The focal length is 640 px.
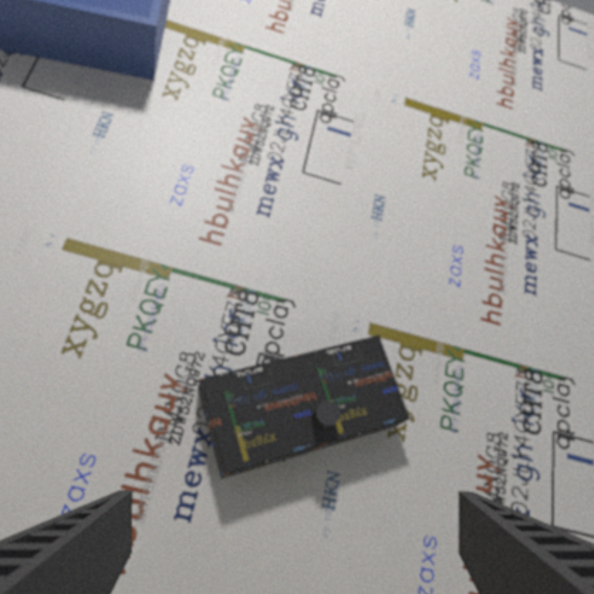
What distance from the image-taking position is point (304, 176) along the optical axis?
0.535 meters

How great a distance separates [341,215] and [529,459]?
0.239 m

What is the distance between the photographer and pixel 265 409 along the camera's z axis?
42.2cm

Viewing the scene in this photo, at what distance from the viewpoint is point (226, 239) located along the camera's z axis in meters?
0.495

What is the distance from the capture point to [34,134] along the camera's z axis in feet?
1.621

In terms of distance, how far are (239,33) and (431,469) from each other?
41.4cm

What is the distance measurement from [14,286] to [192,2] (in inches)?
12.42

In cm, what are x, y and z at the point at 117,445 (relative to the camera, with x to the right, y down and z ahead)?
(-11.7, 9.7, 41.9)

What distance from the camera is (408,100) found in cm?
59.5

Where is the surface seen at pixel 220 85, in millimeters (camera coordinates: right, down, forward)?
(-66, -185, 553)

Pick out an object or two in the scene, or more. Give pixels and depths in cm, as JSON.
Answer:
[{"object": "cap", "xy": [326, 415], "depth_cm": 41.4}, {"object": "box", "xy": [287, 398], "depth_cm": 42.9}]

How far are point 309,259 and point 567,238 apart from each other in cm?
24.5

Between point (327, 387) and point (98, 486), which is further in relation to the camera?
point (327, 387)

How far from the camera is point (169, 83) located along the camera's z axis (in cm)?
54.2

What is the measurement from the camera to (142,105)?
0.526 meters

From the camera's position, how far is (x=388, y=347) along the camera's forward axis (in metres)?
0.490
